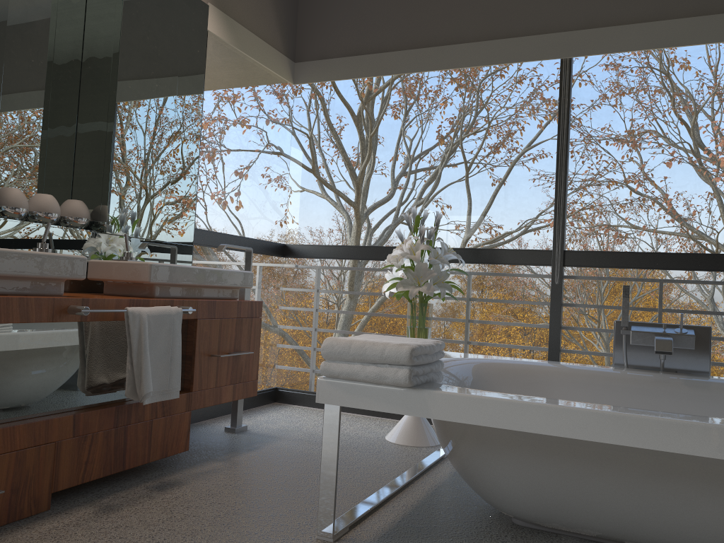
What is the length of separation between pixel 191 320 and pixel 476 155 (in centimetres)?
1397

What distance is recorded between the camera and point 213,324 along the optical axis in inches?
112

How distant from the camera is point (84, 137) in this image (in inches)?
115

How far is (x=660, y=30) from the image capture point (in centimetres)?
338

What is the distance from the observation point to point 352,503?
7.62 ft

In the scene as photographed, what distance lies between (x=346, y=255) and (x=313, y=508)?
2090 mm

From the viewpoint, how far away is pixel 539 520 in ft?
6.81

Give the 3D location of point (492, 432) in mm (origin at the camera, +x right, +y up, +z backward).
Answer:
(414, -530, -1989)

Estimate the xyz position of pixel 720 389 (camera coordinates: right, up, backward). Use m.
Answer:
(1.45, -0.50, -2.53)

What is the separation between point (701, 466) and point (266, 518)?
4.44ft

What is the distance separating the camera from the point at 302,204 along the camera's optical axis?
694cm

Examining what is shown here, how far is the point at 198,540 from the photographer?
6.26 feet

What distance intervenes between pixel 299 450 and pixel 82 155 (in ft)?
5.68

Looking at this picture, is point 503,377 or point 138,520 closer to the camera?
point 138,520

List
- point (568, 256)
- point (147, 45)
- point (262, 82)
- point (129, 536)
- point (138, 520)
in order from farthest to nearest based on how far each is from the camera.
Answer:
point (262, 82), point (568, 256), point (147, 45), point (138, 520), point (129, 536)

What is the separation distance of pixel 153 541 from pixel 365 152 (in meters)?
15.1

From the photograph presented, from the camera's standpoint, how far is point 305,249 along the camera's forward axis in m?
4.24

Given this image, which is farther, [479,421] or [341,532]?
[341,532]

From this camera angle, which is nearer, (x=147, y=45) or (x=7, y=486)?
(x=7, y=486)

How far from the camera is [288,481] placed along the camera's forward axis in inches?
99.7

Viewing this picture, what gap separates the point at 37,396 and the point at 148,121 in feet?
4.89

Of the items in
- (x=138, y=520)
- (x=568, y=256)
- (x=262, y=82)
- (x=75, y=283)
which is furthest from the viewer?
(x=262, y=82)

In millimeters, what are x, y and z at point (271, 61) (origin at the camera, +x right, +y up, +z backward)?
(-583, 1316, -4057)
